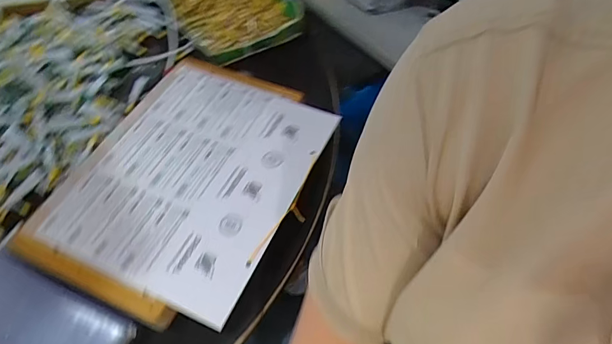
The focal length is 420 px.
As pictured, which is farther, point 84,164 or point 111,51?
point 111,51

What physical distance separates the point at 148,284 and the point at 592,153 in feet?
1.414

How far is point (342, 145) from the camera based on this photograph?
0.572 m

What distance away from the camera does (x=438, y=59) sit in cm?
18.6

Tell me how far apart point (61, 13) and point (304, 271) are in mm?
626

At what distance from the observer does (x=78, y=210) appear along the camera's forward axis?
514 millimetres

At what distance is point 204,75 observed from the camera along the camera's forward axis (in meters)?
0.624

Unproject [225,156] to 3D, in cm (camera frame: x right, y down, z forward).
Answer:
(-10.8, -2.0, 55.4)

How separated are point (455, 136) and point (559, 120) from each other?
41 mm

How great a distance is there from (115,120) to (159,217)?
0.648 feet

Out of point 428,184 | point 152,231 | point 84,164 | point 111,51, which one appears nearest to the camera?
point 428,184

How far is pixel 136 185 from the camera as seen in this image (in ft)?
1.757

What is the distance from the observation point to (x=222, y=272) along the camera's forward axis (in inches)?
18.32

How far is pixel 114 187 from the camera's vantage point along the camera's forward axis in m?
0.536

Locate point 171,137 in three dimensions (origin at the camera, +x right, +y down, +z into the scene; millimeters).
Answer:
(-186, -48, 574)

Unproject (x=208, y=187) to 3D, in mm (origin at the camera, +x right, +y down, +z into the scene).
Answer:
(-125, 20, 527)

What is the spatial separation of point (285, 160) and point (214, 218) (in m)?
0.119

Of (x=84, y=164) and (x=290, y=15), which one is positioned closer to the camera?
(x=84, y=164)

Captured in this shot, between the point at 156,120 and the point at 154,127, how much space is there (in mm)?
14

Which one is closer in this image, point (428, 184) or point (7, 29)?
point (428, 184)

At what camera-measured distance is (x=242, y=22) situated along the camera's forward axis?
0.750m

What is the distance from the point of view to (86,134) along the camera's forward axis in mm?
590

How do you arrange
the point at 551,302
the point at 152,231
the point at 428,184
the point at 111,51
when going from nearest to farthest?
the point at 551,302 < the point at 428,184 < the point at 152,231 < the point at 111,51
